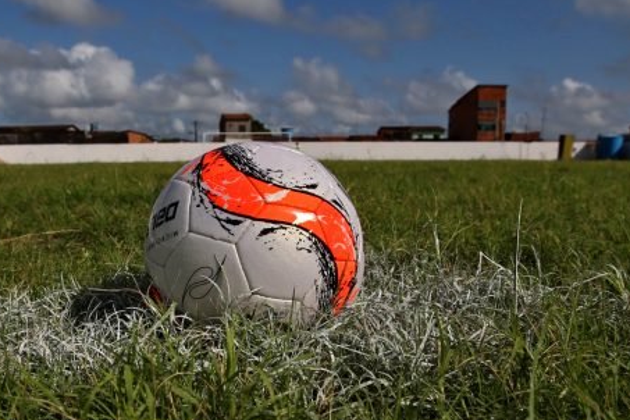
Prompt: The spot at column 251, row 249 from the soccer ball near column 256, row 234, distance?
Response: Approximately 1.6 centimeters.

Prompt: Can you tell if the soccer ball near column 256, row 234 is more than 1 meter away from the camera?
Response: No.

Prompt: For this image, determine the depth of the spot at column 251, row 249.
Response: Approximately 62.2 centimeters.

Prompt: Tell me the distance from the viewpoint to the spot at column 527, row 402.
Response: Approximately 56.0 centimeters.

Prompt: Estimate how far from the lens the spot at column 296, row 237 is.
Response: Approximately 62.6 centimeters.

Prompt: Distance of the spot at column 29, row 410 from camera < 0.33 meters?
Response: No.

